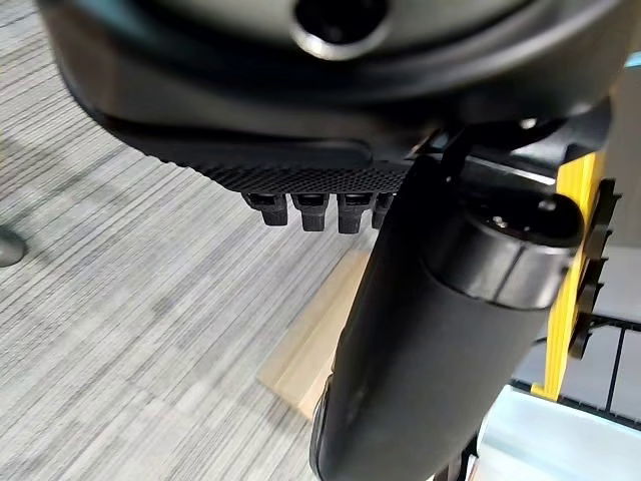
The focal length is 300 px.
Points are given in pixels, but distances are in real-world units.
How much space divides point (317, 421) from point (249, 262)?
26.41 inches

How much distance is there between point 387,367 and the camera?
0.09m

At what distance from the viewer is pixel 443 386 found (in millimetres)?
87

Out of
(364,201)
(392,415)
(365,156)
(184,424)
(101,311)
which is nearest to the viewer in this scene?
(365,156)

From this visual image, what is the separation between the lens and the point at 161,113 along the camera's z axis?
5.7 cm

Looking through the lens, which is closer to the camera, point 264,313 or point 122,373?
point 122,373

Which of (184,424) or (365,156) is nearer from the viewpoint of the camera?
(365,156)

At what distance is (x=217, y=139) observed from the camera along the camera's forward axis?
6.4cm

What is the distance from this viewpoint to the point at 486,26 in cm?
4.1

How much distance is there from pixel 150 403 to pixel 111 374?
0.11m

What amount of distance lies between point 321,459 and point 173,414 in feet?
2.32

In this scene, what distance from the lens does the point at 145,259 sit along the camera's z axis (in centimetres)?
59.5

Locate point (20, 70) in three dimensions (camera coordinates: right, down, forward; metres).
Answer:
(-0.463, -0.268, 0.434)

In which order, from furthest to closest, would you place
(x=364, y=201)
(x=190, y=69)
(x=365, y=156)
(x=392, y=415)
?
1. (x=364, y=201)
2. (x=392, y=415)
3. (x=365, y=156)
4. (x=190, y=69)

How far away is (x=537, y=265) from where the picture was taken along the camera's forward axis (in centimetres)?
6.5

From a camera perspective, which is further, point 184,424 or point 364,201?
point 184,424

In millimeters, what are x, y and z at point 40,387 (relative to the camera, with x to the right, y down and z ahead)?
(-489, 224, 498)

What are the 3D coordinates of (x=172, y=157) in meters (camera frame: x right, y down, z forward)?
(-0.038, -0.022, 0.071)

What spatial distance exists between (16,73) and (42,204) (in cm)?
19.3

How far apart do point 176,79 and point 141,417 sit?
2.534 ft

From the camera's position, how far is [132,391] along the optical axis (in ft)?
1.98

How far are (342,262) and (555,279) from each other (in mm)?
958

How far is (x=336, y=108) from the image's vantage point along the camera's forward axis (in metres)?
0.05
